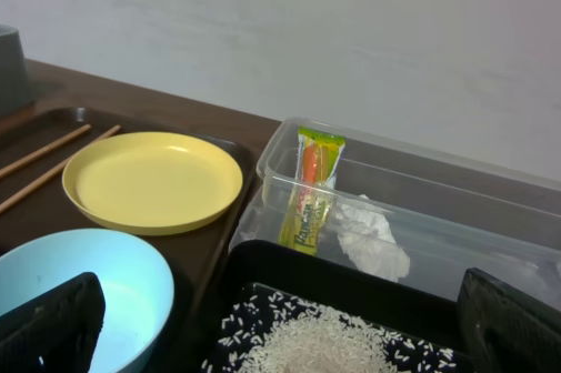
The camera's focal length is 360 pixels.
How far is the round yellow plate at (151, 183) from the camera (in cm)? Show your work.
Actual size ≈ 18.0 cm
Edges: (63, 183), (241, 183)
Size in the image = 241 − 63 = 178 px
Depth = focal length × actual size ÷ size in the image = 360 × 18.0 ÷ 178 = 36.4 cm
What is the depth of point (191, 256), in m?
0.321
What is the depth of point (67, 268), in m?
0.257
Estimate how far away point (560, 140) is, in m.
0.531
